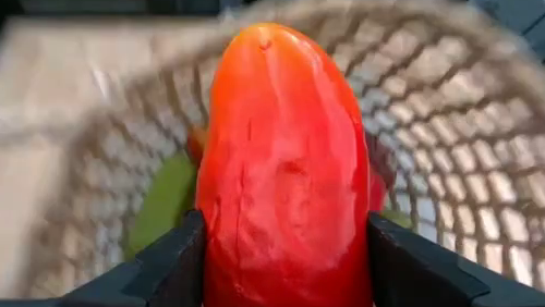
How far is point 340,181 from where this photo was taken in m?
0.093

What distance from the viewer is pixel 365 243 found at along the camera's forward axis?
9.6cm

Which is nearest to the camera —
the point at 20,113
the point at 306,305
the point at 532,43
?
the point at 306,305

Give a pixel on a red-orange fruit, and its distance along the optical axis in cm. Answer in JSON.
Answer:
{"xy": [285, 184], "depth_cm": 9.0}

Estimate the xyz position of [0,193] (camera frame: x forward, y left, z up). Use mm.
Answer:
(349, 282, -41)

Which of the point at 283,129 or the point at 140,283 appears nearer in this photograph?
the point at 140,283

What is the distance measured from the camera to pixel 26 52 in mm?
476

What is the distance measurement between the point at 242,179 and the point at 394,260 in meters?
0.041

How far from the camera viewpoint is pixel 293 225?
0.087 m

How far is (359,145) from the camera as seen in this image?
0.099 meters

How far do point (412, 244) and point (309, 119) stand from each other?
3.9 centimetres

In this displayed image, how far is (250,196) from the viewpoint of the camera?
3.50 inches

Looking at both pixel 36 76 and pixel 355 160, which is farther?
pixel 36 76

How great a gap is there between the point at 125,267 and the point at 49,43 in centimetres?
53.6

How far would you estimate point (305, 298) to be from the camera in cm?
8.4

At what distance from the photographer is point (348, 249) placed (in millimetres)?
89

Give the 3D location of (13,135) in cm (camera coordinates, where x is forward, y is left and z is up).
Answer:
(40.7, 31.1, 2.2)

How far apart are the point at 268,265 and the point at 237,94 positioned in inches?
1.82
